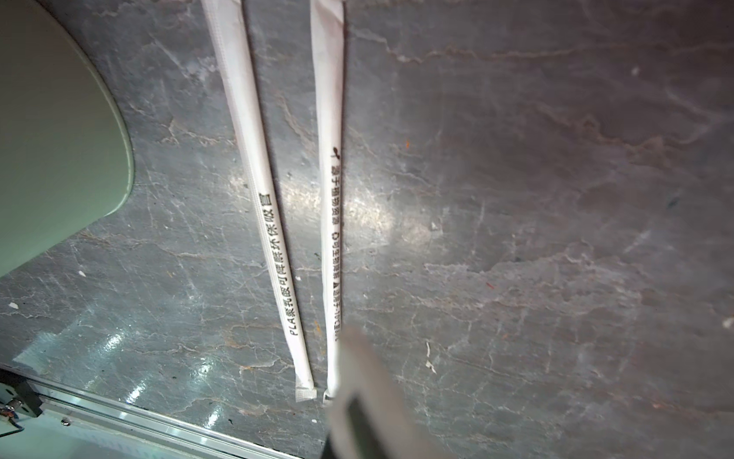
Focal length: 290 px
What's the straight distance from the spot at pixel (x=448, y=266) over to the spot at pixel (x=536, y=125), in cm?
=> 6.6 centimetres or so.
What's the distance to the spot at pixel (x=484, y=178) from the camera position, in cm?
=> The depth is 11.6 centimetres.
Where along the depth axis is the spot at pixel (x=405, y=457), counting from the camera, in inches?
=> 2.6 inches from the camera.
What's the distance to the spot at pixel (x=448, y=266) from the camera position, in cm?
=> Roughly 14.0 centimetres.
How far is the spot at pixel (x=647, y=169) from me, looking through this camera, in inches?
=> Somewhere near 4.1 inches.
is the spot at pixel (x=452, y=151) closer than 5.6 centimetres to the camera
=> nope
